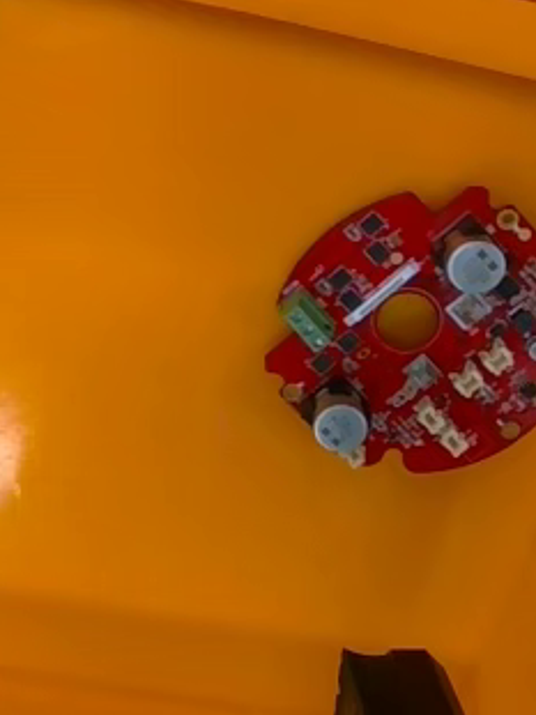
> Please determine how far apart the spot at (192, 472) and the spot at (157, 182) are. [cm] Leave out the unit.
10.6
> how far away is the spot at (166, 286) from the camera in this shot
[cm] Leave out the unit.
27.9
> If you stretched a string from the spot at (410, 272) straight to the spot at (408, 152), how long would it be (cm)? Leave out the unit.
3.6
> what is distance of the spot at (157, 182) to the camera
[cm] Leave out the unit.
26.1
